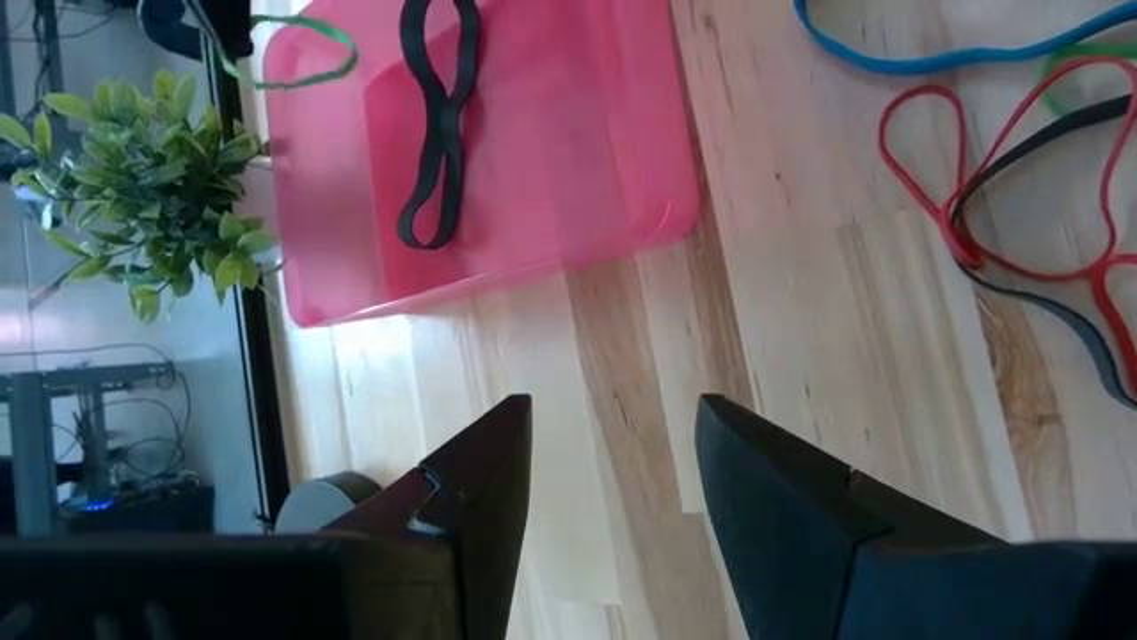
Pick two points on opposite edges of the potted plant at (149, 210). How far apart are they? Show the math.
True size ≈ 13.7 cm
Edge pixels: (117, 82), (172, 296)
Apparent size = √((172 − 117)² + (296 − 82)²) = 221 px
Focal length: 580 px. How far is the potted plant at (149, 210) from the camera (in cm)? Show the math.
Depth = focal length × true size ÷ apparent size = 580 × 13.7 ÷ 221 = 36.0 cm
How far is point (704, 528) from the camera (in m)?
0.266
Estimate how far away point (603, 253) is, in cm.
27.9
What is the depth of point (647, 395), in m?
0.282
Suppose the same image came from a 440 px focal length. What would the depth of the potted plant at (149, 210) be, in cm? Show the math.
Depth = focal length × true size ÷ apparent size = 440 × 13.7 ÷ 221 = 27.3 cm
